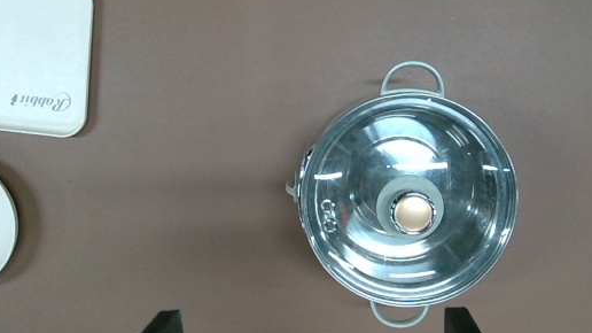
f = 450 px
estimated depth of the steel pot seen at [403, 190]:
47.2 centimetres
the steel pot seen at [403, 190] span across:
24.6 centimetres
